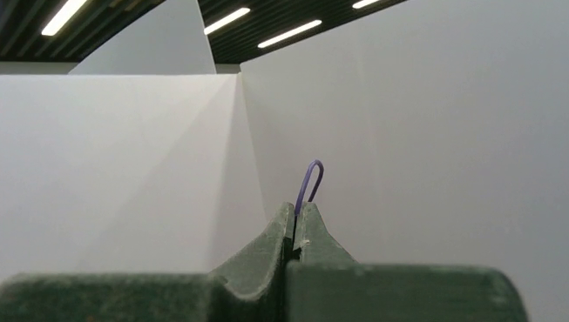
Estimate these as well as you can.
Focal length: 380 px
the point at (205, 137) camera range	38.9 in.
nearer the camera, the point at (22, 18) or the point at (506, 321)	The point at (506, 321).
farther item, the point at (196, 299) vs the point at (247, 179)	The point at (247, 179).
